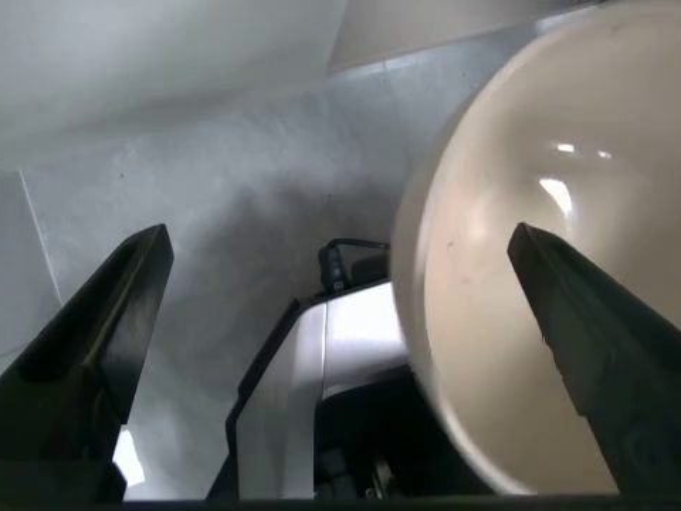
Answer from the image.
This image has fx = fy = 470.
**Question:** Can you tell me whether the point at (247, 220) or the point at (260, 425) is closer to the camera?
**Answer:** The point at (260, 425).

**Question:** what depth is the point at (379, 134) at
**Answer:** 68.1 cm.

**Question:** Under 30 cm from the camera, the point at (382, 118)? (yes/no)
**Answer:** No.

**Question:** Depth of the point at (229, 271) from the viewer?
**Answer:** 66.3 cm.

